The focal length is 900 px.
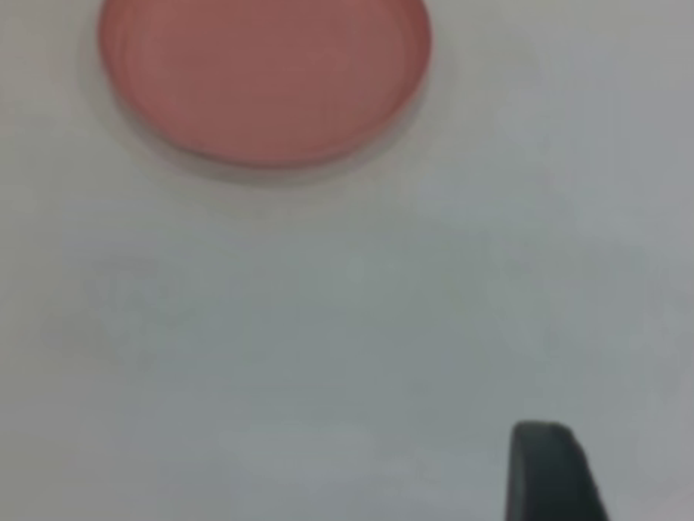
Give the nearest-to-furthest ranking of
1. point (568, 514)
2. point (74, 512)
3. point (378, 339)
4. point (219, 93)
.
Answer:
1. point (568, 514)
2. point (74, 512)
3. point (378, 339)
4. point (219, 93)

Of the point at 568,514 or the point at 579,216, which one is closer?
the point at 568,514

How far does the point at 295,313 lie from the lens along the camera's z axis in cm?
47.4

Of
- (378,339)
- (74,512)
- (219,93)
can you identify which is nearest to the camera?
(74,512)

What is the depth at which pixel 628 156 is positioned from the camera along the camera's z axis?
542 mm

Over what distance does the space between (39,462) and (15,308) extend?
0.085 metres

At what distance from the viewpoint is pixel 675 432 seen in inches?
17.79

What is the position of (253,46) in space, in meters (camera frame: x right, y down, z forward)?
(-0.058, -0.133, 0.562)

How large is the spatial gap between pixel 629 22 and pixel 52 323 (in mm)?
409

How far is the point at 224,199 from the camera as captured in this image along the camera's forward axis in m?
0.509

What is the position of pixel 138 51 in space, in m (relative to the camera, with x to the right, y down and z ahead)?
(-0.128, -0.128, 0.552)

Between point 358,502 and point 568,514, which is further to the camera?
point 358,502

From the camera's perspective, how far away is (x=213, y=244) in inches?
19.42

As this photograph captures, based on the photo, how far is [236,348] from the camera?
0.461 m

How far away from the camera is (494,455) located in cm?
44.0

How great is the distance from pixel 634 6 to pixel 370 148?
218mm

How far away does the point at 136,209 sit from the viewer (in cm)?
50.2

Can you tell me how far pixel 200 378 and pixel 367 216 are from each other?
0.132m

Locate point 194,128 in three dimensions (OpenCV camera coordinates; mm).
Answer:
(-89, -78, 527)

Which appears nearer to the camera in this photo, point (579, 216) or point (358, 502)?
point (358, 502)

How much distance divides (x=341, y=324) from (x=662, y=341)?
0.169m

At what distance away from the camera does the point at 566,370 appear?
1.529ft

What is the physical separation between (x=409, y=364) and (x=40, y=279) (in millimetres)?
199
